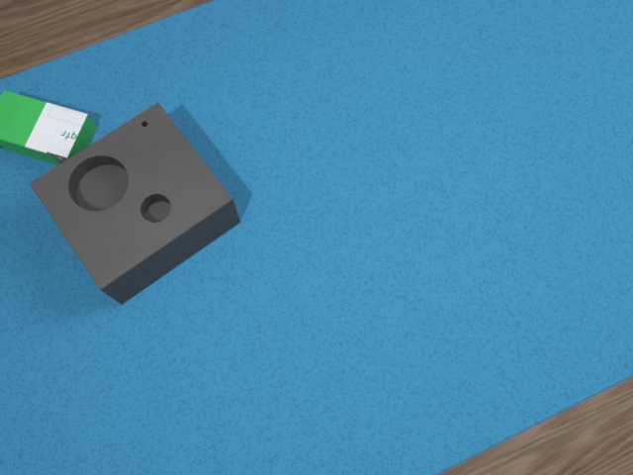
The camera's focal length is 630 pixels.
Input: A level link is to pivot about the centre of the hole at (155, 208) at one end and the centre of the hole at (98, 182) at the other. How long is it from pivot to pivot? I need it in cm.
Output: 5.6 cm
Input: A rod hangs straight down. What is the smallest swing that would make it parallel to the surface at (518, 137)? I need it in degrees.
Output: 90°
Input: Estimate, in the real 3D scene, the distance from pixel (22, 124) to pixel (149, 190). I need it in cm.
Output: 16.0 cm
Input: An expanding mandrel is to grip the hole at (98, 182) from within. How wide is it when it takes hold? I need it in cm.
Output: 5.2 cm
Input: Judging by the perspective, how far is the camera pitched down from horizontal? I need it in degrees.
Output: 72°
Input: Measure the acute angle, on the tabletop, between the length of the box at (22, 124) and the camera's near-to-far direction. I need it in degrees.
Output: 74°
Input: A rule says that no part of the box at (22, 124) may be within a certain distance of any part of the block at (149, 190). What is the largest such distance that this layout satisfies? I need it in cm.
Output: 2.1 cm
